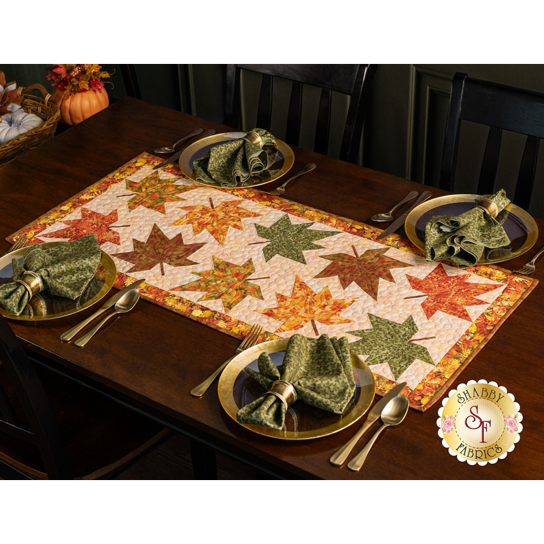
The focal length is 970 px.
the dinner knife at (98, 311) distance from the spoon at (388, 420) (centimetres): 69
Euclidean distance the point at (132, 142) to the gold charger plate at (299, 410) (centimetres): 118
the green napkin in gold ring at (307, 379) / the quilted table runner at (290, 271) distance (centimetres): 42
closer to viewer the gold charger plate at (299, 410) vs the quilted table runner: gold charger plate
estimated depth of the green napkin in gold ring at (307, 379) (centimetres): 187
